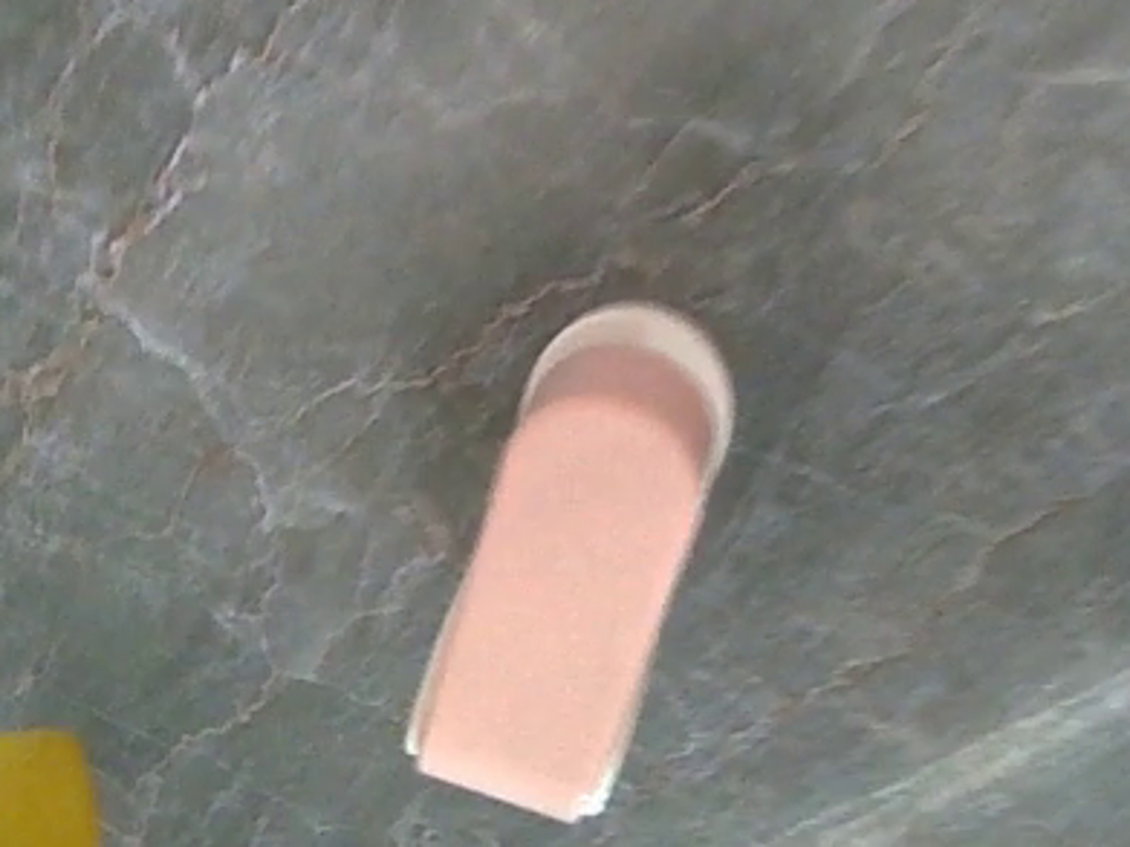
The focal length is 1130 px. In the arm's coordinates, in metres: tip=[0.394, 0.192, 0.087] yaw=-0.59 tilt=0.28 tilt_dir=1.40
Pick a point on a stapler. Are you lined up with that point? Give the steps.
Stapler: at (579, 562)
Spot straight below the gripper: (684, 623)
Error right in the picture ≈ -0.011 m
Error up in the picture ≈ 0.007 m
Picture right, in the arm's axes = (cos(yaw), sin(yaw)) = (cos(-0.59), sin(-0.59)) = (0.831, -0.556)
Picture up, in the arm's axes = (-sin(yaw), cos(yaw)) = (0.556, 0.831)
Move = error right * picture right + error up * picture up = -0.011 * (0.831, -0.556) + 0.007 * (0.556, 0.831) = (-0.005, 0.012) m
New position = tip + move = (0.394, 0.192) + (-0.005, 0.012) = (0.389, 0.204) m
Distance to move = sqrt((-0.005)^2 + 0.012^2) = 0.013 m
Lined up (within 0.02 m)? 0.013 < 0.02, so yes
